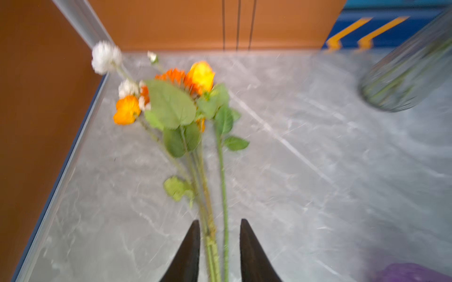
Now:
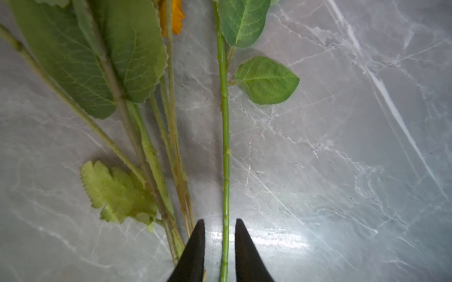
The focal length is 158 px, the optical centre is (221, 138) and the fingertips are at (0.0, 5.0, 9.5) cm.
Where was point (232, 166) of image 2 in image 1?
[226, 178]
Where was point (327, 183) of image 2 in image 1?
[271, 184]
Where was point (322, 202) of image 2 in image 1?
[272, 194]
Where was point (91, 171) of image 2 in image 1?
[169, 181]
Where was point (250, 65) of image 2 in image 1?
[229, 138]
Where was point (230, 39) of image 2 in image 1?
[220, 131]
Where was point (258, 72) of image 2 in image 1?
[232, 140]
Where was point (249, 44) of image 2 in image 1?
[228, 132]
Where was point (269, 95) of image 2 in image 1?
[237, 147]
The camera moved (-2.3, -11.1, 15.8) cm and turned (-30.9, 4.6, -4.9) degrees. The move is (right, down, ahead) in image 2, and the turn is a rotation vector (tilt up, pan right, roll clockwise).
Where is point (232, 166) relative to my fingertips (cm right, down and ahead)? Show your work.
Match in image 1: (226, 178)
Lens distortion: small
With the camera's turn undone = (226, 178) rotated by (30.9, -4.6, 4.9) degrees = (213, 90)
Parallax in y = 90 - 166 = -76 px
Pixels from centre = 90 - 138 = -48 px
Depth = (focal length * move down - pixels from centre * move ahead) / parallax = (158 * (-11.1) - (-48) * 15.8) / (-76) = (-1753.8 - (-758.4)) / (-76) = -995.4 / (-76) = 13.1 cm
Right of the camera = (x - centre x) * depth / focal length = (232 - 221) * 13.1 / 158 = 0.9 cm
Down from the camera = (y - centre y) * depth / focal length = (166 - 138) * 13.1 / 158 = 2.3 cm
From the fingertips = (right, down, depth) - fingertips = (0.9, 2.3, 13.1) - (0.0, 5.0, 9.5) = (0.9, -2.7, 3.6) cm
Would closing now pinch that exact spot? no
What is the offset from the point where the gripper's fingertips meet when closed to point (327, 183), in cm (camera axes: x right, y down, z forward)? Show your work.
Match in image 1: (271, 184)
Lens distortion: small
With the camera's turn undone = (271, 184) rotated by (30.9, -4.6, 4.9) degrees = (256, 100)
Parallax in y = 100 - 183 = -83 px
Pixels from centre = 100 - 138 = -38 px
Depth = (focal length * move down - pixels from centre * move ahead) / parallax = (158 * (-11.1) - (-38) * 15.8) / (-83) = (-1753.8 - (-600.4)) / (-83) = -1153.4 / (-83) = 13.9 cm
Right of the camera: about 9.3 cm
Down from the camera: about 3.7 cm
From the fingertips = (right, down, depth) - fingertips = (9.3, 3.7, 13.9) - (0.0, 5.0, 9.5) = (9.3, -1.3, 4.4) cm
Would closing now pinch that exact spot? no
